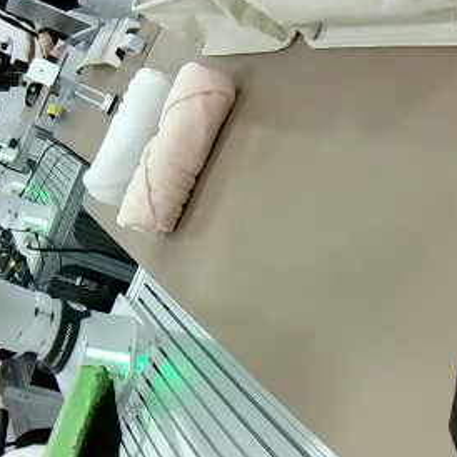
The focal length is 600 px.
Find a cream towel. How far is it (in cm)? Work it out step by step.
Location: (200, 97)
Endpoints: (140, 231), (213, 71)
Size in the image = sqrt((213 - 140)**2 + (231 - 71)**2) = 176 px
Real size ~ 21.1 cm
Distance = focal length * real size / size in the image = 600 * 21.1 / 176 = 71.9 cm
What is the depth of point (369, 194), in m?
0.467
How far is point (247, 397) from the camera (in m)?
0.758
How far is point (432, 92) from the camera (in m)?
0.448
